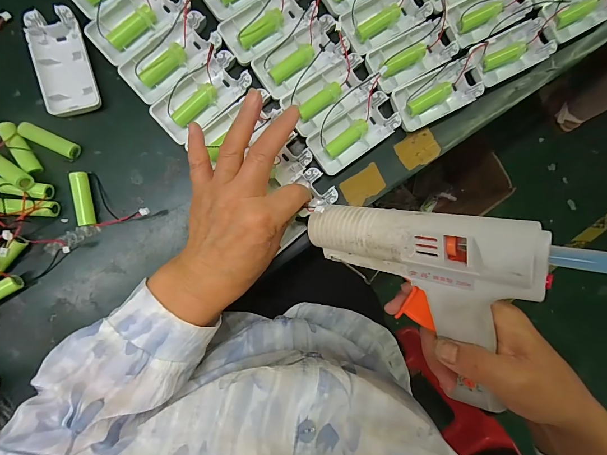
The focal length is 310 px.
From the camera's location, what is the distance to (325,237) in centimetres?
26.4

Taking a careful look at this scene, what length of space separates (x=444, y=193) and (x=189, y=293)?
3.058ft

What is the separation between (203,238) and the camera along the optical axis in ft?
0.810

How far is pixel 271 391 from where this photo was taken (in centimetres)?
22.8

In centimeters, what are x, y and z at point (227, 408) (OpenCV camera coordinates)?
(-5.2, 12.2, 21.5)

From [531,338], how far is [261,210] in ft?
0.710

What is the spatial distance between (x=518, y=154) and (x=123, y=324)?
1.260 meters

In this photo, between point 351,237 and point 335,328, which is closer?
point 351,237

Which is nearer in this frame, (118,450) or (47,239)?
(118,450)

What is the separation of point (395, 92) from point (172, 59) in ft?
0.715

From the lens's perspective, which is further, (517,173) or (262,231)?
(517,173)

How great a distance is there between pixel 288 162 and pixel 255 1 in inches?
6.14

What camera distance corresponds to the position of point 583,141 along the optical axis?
3.372ft

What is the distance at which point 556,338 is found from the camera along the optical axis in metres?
1.259

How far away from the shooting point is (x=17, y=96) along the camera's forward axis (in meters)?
0.295

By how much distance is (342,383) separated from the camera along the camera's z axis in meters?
0.242

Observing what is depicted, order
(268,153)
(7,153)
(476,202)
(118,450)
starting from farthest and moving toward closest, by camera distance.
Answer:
(476,202)
(7,153)
(268,153)
(118,450)

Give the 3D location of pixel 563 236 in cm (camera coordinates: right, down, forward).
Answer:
(91.4, 3.0, 108.6)

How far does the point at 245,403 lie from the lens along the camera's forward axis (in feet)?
0.722

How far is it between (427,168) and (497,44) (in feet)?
2.395

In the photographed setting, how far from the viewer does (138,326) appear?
24.1 cm

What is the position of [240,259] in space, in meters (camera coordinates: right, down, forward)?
(-0.049, 0.024, 0.243)

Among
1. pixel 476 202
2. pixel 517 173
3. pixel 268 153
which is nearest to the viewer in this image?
pixel 268 153
